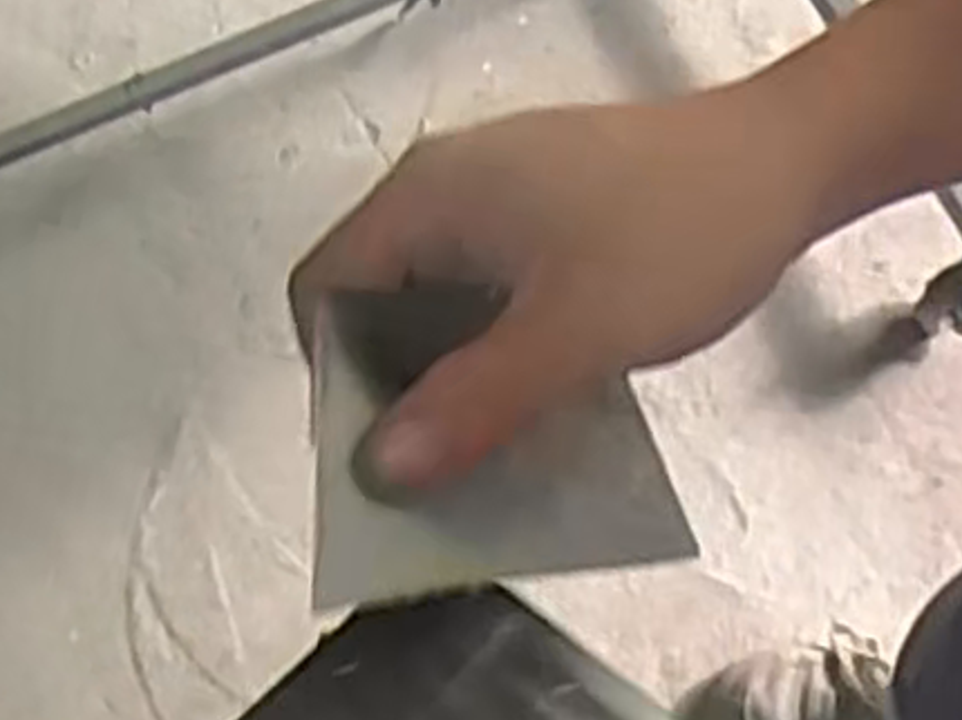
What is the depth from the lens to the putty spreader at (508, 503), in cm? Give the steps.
Edge pixels: (312, 541), (697, 543)
Real span parallel to the image plane ≈ 9.2 cm
Apparent span = √((697 - 312)² + (543 - 541)²) = 385 px
Focal length ≈ 1470 px
Distance = focal length × real span / apparent span = 1470 × 9.2 / 385 = 35.1 cm
